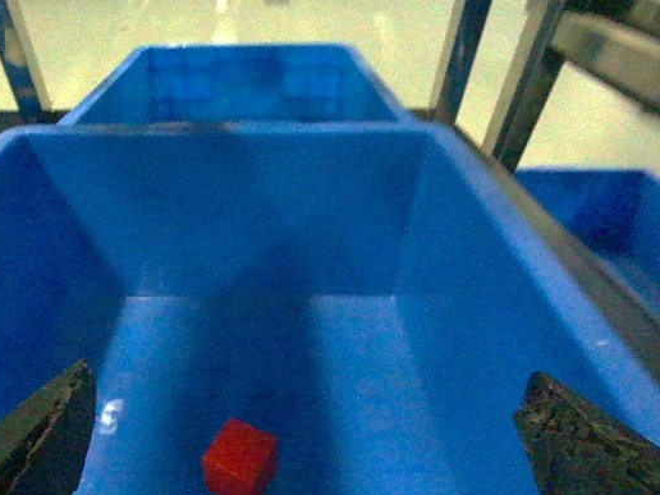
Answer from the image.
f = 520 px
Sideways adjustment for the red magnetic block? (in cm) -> 2.5 cm left
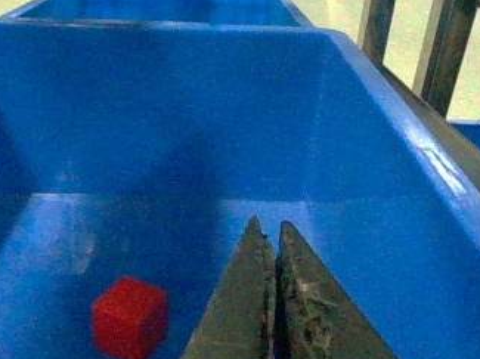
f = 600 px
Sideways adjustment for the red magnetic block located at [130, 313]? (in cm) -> 6.6 cm left
